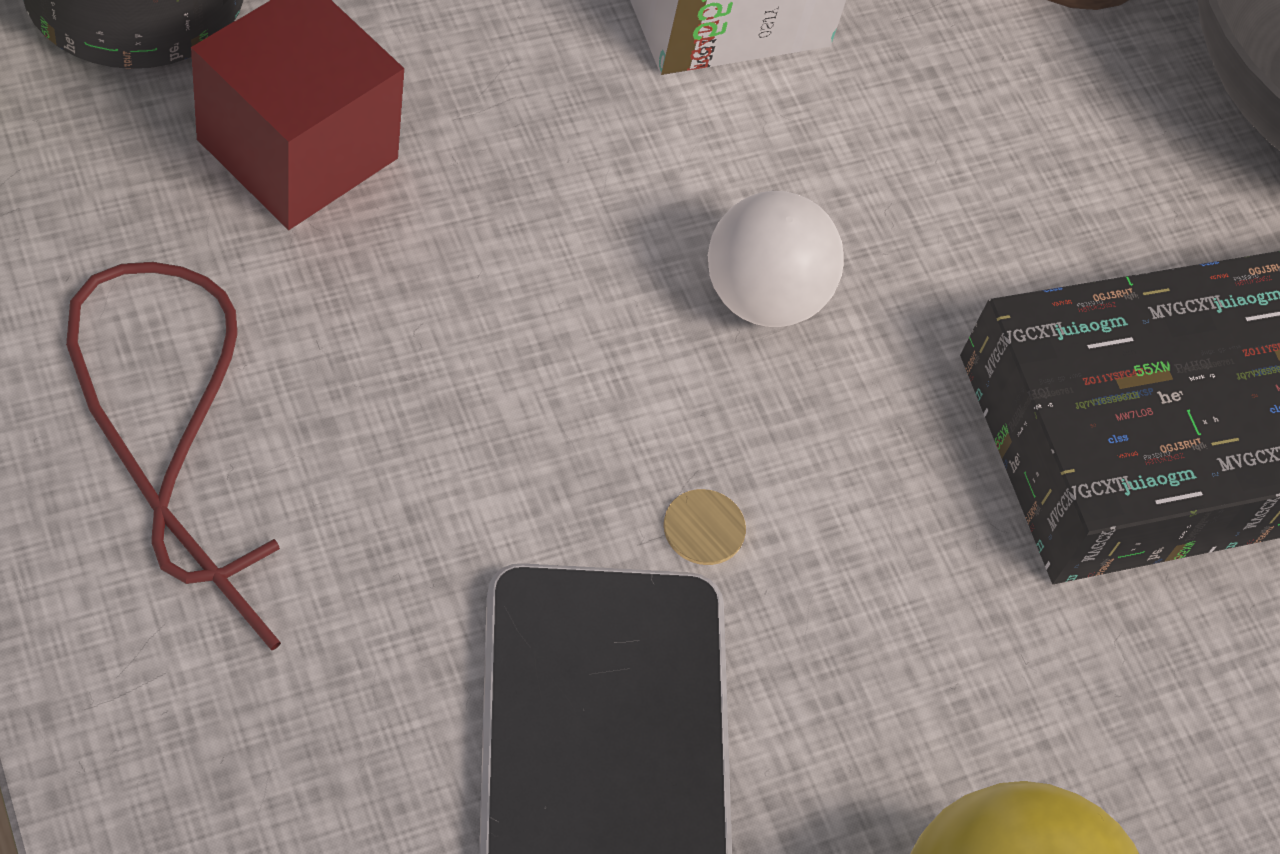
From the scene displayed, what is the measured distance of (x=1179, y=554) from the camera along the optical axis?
661 millimetres

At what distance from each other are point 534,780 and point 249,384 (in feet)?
0.51

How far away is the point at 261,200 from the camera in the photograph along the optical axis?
682 mm

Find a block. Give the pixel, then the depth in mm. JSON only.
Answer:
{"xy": [297, 104], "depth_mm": 648}

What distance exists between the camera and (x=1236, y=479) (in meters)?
0.64

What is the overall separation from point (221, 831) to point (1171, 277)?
337 millimetres

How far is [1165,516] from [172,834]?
0.979 feet

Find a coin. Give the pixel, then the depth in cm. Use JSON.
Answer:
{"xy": [704, 527], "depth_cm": 64.5}

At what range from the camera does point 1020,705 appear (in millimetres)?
632

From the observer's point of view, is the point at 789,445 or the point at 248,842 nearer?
the point at 248,842

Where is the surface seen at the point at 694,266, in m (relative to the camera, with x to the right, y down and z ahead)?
(0.018, -0.052, 0.695)

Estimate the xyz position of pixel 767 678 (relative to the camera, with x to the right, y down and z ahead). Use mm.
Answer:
(37, 74, 625)

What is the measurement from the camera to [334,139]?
660mm

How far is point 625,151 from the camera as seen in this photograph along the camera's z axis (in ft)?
2.35

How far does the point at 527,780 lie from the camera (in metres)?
0.59

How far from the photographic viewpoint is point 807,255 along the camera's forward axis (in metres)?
0.66

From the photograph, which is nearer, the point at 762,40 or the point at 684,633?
the point at 684,633

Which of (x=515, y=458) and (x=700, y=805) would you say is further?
(x=515, y=458)

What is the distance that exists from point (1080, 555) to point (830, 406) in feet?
0.30
